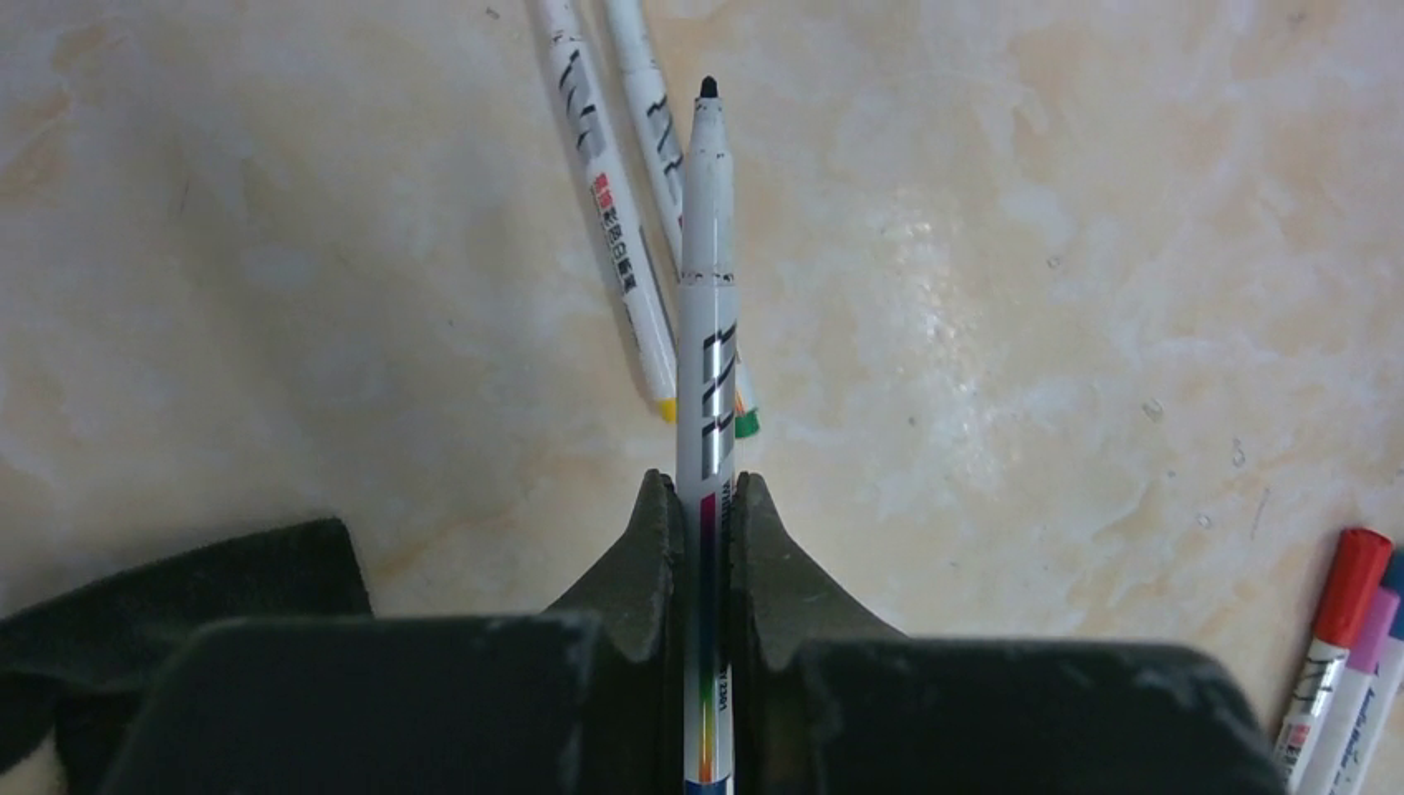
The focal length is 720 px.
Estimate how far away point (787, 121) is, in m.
0.193
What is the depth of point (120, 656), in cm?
17.9
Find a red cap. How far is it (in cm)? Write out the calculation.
Position in the image: (1361, 550)
Opposite edges: (1333, 643), (1370, 530)
Size in pixels = √((1370 − 1333)² + (643 − 530)²) = 119 px
True size ≈ 4.2 cm
Depth = focal length × true size ÷ size in pixels = 720 × 4.2 ÷ 119 = 25.4 cm
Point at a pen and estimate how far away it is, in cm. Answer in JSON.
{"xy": [709, 280], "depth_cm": 11.4}
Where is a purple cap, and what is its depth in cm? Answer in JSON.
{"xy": [1371, 625], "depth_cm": 25.1}
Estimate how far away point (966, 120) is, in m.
0.201
